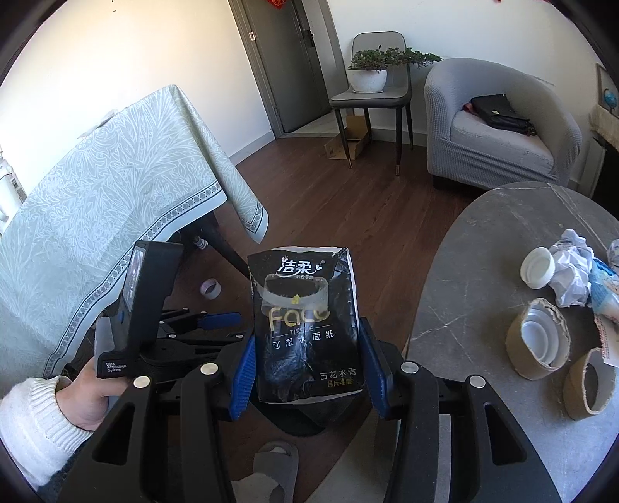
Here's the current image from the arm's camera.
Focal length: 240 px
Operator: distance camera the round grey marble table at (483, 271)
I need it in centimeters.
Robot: 14.2cm
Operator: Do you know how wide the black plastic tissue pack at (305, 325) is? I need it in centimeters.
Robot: 4.8cm
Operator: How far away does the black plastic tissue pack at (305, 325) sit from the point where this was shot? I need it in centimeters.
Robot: 10.5cm
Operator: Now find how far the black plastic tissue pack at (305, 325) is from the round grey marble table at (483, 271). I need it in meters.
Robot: 0.139m
